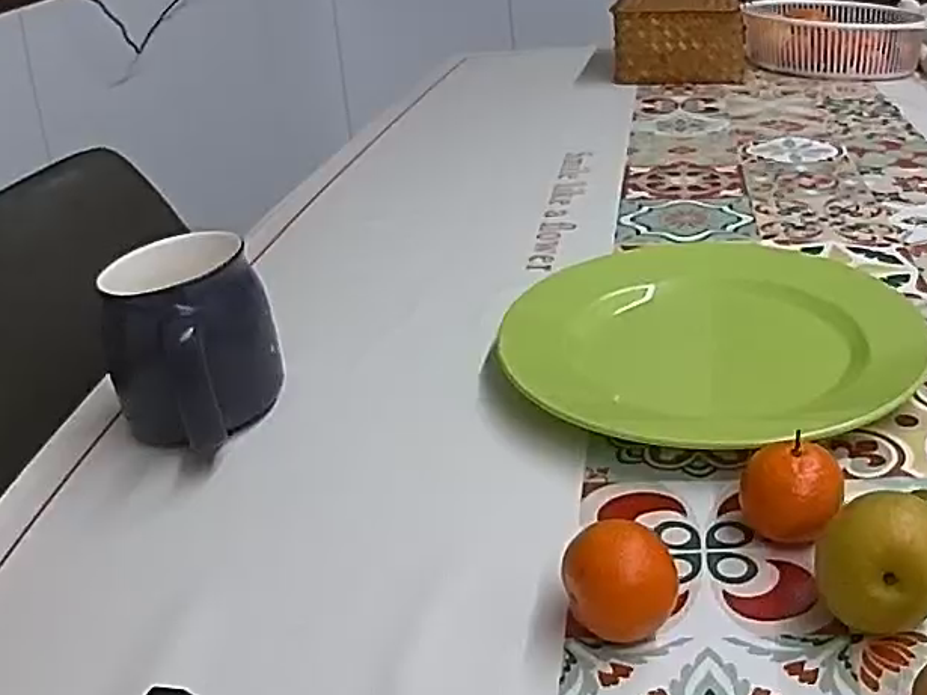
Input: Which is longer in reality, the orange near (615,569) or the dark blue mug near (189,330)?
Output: The dark blue mug.
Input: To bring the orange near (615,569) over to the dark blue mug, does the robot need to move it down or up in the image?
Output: Up.
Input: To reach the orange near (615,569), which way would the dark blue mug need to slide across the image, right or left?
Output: Right.
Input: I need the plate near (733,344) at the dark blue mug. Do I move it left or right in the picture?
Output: Left.
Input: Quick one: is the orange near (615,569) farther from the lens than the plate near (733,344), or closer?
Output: Closer.
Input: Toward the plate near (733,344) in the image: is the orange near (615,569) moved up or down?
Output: Up.
